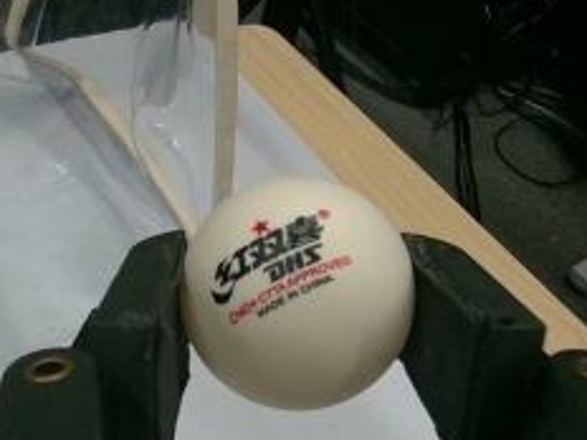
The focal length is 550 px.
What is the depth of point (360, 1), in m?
1.58
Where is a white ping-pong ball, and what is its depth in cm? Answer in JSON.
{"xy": [297, 289], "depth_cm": 8.4}
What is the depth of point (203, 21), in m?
0.24
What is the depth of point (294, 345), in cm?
8.4
